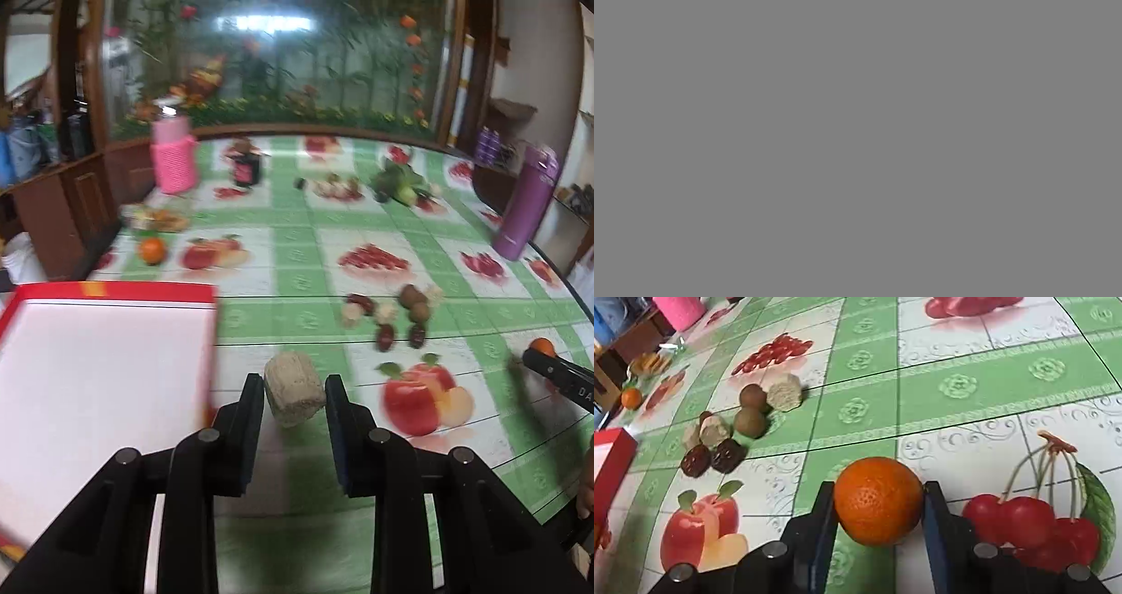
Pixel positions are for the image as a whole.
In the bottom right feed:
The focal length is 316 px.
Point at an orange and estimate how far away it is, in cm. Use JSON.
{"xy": [880, 501], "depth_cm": 10.2}
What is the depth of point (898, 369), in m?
0.22
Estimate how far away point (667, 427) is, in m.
0.28
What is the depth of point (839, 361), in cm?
24.7
